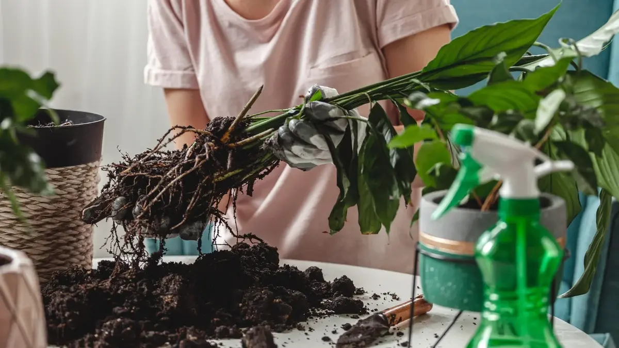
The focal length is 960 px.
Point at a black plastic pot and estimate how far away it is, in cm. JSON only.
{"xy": [66, 138], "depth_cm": 138.9}
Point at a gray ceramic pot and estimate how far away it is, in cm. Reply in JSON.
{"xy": [458, 249], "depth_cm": 102.0}
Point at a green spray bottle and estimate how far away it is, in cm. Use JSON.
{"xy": [510, 239], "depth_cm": 91.5}
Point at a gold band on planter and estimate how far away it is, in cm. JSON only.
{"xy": [457, 245], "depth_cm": 101.9}
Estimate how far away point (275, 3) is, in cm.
183.4
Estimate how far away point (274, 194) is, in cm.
183.1
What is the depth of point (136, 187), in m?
1.379
